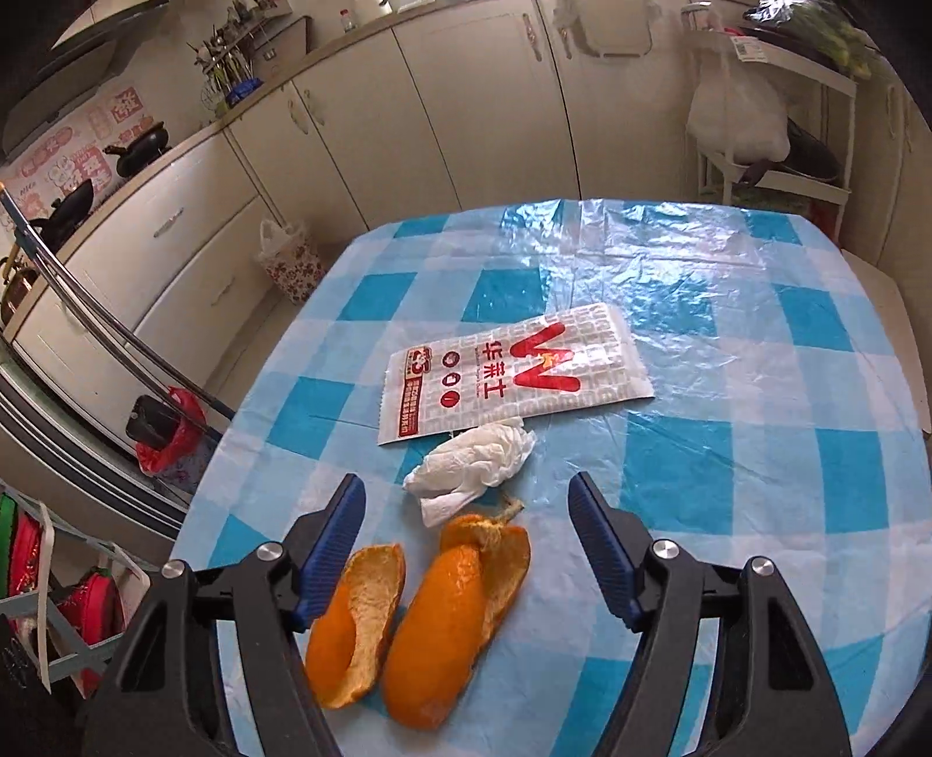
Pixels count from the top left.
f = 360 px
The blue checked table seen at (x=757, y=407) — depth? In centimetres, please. About 13.3 cm.
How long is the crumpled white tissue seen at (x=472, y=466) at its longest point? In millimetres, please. About 58 mm.
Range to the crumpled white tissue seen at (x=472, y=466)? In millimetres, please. About 148 mm.
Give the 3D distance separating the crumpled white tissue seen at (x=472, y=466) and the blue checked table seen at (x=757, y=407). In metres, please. About 0.143 m.
